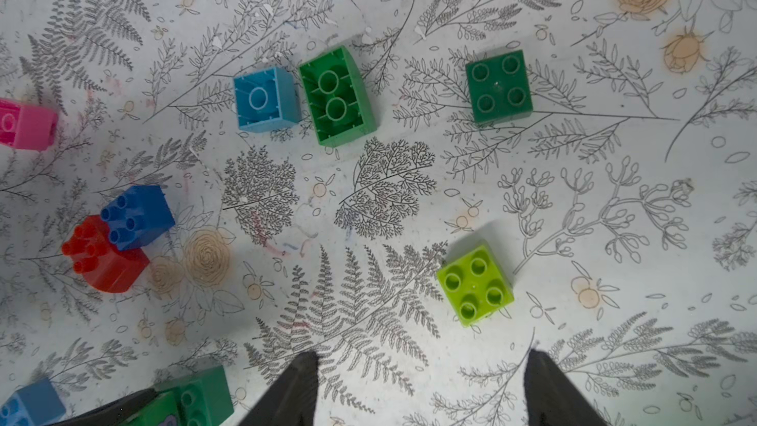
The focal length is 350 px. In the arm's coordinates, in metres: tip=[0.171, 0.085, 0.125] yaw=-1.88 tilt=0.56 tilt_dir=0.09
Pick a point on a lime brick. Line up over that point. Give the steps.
Lime brick: pixel (475, 285)
Where the gripper would land: (463, 283)
Error right in the picture ≈ 0.006 m
Error up in the picture ≈ -0.001 m
Picture right, in the arm's axes = (cos(yaw), sin(yaw)) = (cos(-1.88), sin(-1.88)) = (-0.304, -0.953)
Picture up, in the arm's axes = (-sin(yaw), cos(yaw)) = (0.953, -0.304)
Move = error right × picture right + error up × picture up = 0.006 × (-0.304, -0.953) + (-0.001) × (0.953, -0.304) = (-0.003, -0.005) m
Target = tip + move = (0.171, 0.085) + (-0.003, -0.005) = (0.168, 0.080) m
Length of the move = √((-0.003)² + (-0.005)²) = 0.006 m
Lined up before moving (within 0.02 m)? 0.006 < 0.02, so yes
